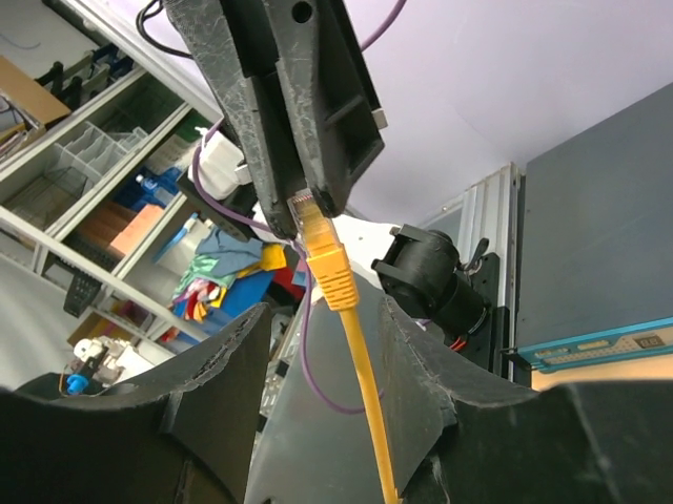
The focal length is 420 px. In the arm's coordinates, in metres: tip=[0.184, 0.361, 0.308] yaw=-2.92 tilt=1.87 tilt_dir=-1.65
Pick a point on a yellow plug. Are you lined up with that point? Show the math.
Yellow plug: pixel (328, 259)
Spot straight below the gripper: (337, 319)
Gap right in the image ≈ 0.015 m (as if seen from straight overhead; perspective puts the point's pixel left of the landing spot)
Gap up in the image ≈ 0.000 m
Image right, in the arm's axes = (cos(yaw), sin(yaw)) = (cos(-2.92), sin(-2.92)) = (-0.976, -0.220)
Image up, in the arm's axes = (-sin(yaw), cos(yaw)) = (0.220, -0.976)
Move = gap right × image right + gap up × image up = 0.015 × (-0.976, -0.220) + 0.000 × (0.220, -0.976) = (-0.015, -0.003) m
New position = tip + move = (0.184, 0.361) + (-0.015, -0.003) = (0.169, 0.358) m
Length of the move = √((-0.015)² + (-0.003)²) = 0.015 m
Lined up (within 0.02 m)? 0.015 < 0.02, so yes
